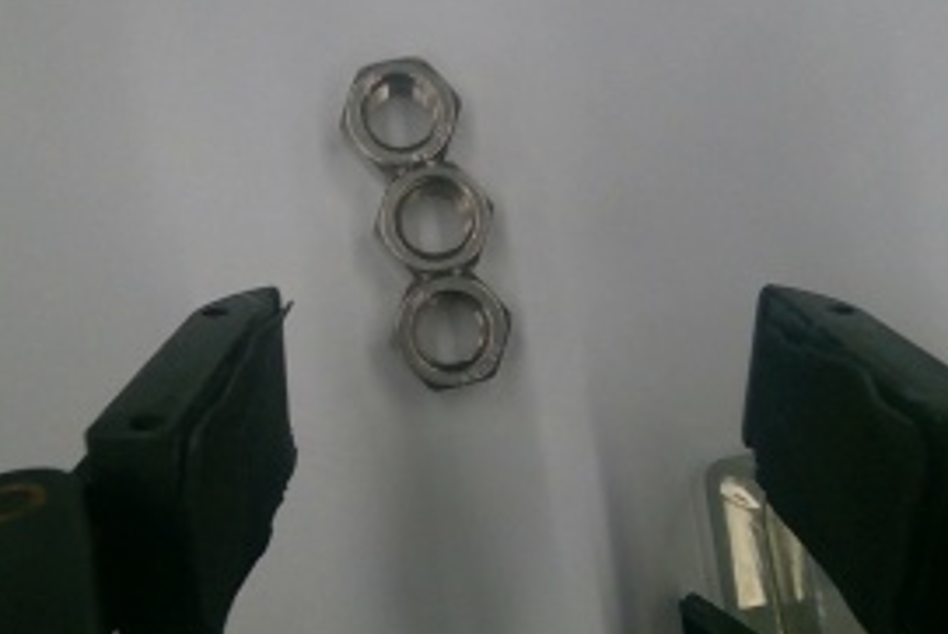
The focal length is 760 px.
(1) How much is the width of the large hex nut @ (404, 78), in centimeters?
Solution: approximately 2.0 cm
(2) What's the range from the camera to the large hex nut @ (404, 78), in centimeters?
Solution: approximately 14.2 cm
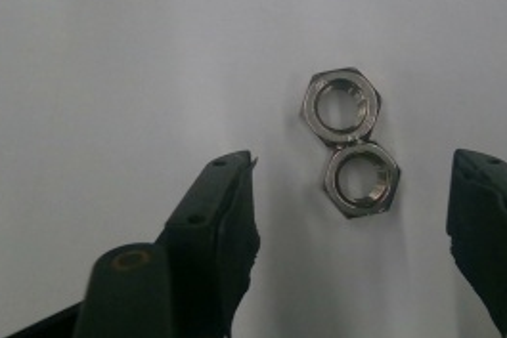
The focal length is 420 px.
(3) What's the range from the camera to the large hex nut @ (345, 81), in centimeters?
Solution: approximately 11.4 cm
